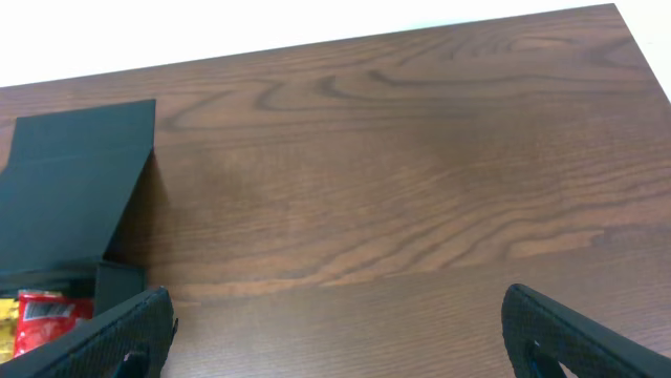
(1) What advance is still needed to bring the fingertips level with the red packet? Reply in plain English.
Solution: Counting only the direction the gripper points, the red packet is ahead of the jaw tips by 7.6in.
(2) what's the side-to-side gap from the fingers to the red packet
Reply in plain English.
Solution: To line the gripper up with the red packet, it needs to move 11.6in left.
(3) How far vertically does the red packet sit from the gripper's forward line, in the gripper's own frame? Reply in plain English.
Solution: In the end effector frame, the vertical misalignment between the approach axis and the red packet is 7.7in down.
